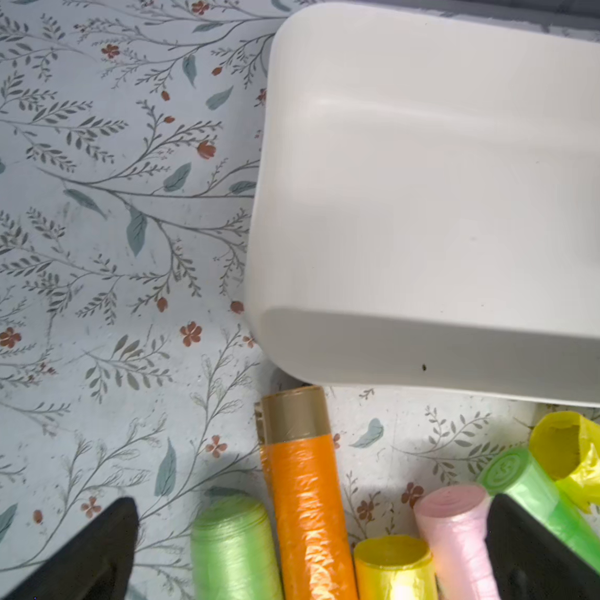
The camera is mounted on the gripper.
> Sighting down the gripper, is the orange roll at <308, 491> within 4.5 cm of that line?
Nope
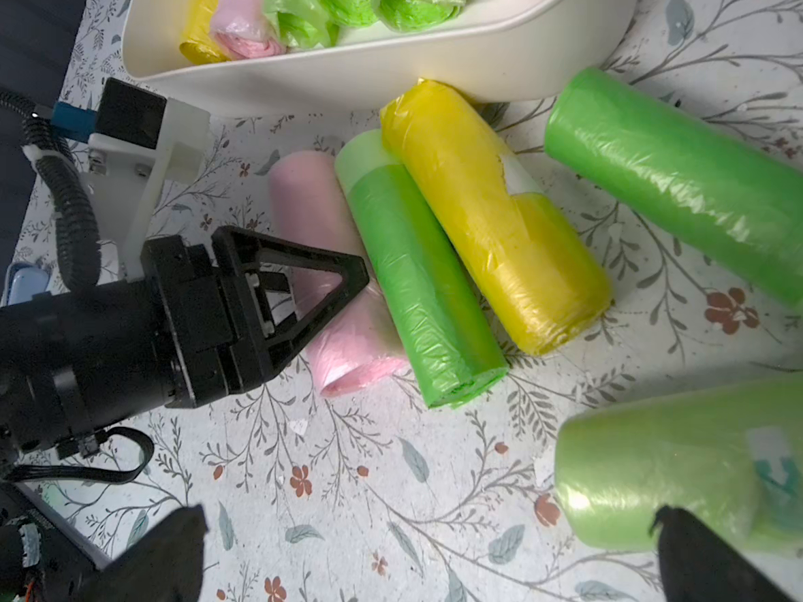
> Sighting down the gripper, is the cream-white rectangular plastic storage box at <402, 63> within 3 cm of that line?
Nope
